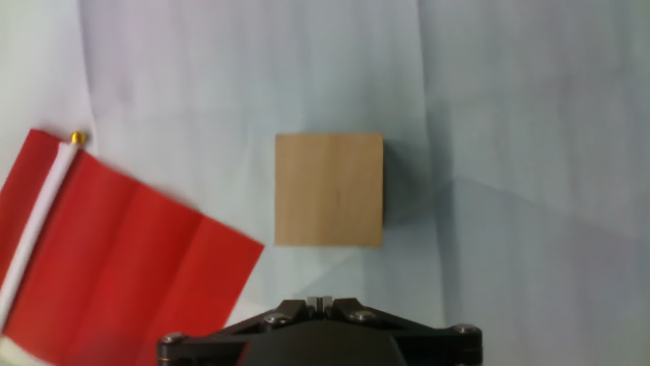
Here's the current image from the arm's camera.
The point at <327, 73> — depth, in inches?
11.7in from the camera.
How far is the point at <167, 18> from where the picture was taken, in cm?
Estimated at 30.1cm.
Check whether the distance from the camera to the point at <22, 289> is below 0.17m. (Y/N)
N
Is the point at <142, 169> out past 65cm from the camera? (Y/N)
N
